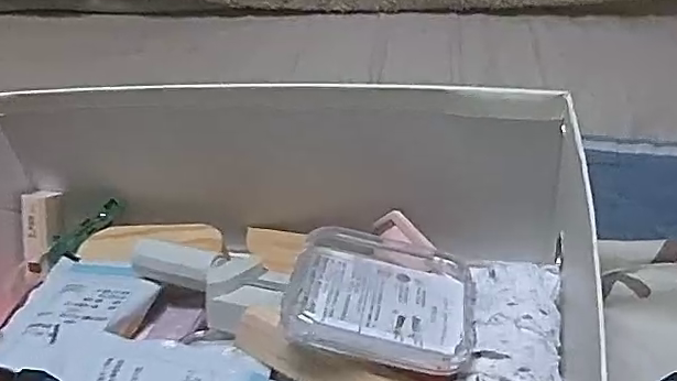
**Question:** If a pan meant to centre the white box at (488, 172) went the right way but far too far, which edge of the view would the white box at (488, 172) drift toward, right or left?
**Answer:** left

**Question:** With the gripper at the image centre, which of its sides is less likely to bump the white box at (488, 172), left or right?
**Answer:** left

